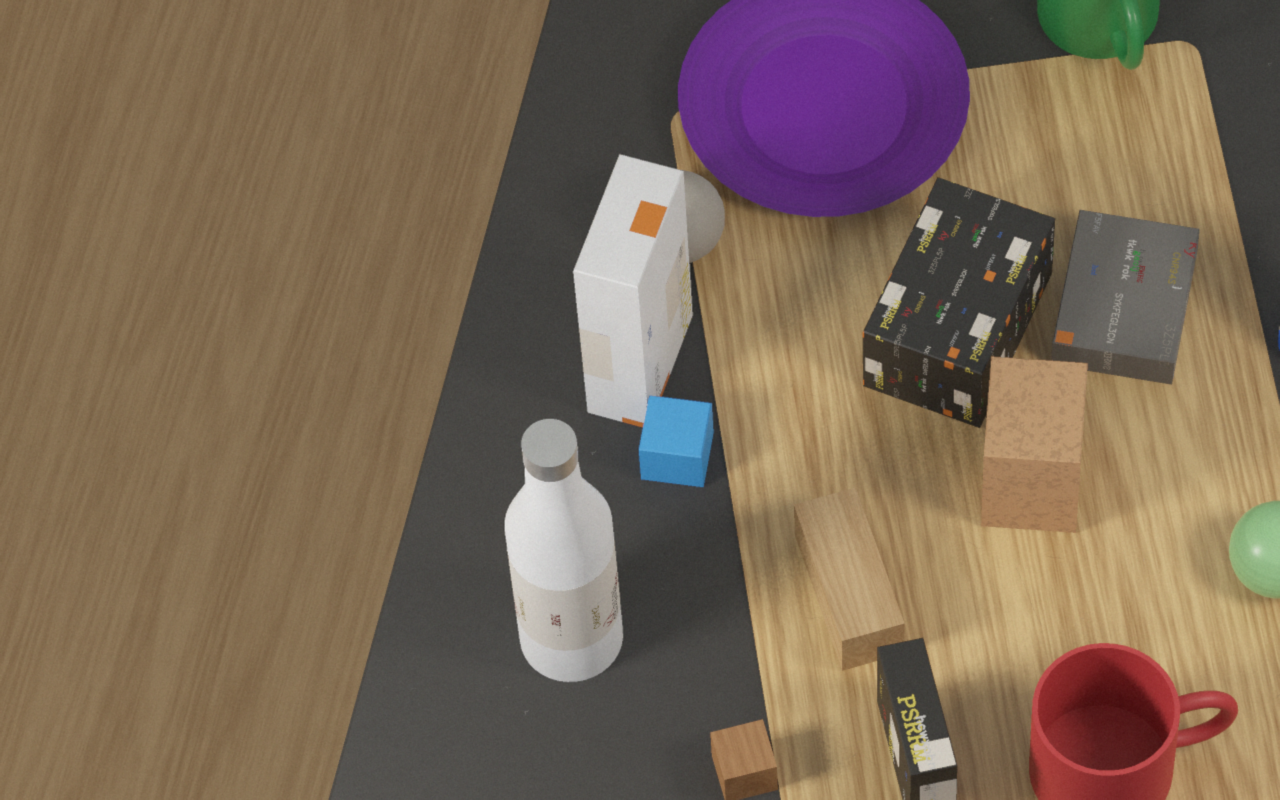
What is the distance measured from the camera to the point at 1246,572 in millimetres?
2923

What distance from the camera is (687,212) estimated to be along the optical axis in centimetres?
303.7

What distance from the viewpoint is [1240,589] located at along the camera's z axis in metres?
2.958

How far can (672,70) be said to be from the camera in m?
3.153

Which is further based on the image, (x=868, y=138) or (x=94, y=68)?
(x=94, y=68)

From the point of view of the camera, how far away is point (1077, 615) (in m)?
2.954

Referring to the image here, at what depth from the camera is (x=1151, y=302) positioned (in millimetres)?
3023

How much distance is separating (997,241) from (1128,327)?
94 millimetres

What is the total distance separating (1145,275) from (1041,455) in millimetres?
178

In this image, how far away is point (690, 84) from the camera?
3126mm

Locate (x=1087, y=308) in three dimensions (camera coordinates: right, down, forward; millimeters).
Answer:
(266, -54, 3023)

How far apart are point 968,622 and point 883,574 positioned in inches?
2.50

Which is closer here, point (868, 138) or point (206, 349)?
point (868, 138)

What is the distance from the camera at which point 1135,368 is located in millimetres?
3018

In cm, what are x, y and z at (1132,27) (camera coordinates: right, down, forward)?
(29.6, -22.4, 306.2)

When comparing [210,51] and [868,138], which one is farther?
[210,51]

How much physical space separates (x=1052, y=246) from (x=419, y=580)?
0.427 meters
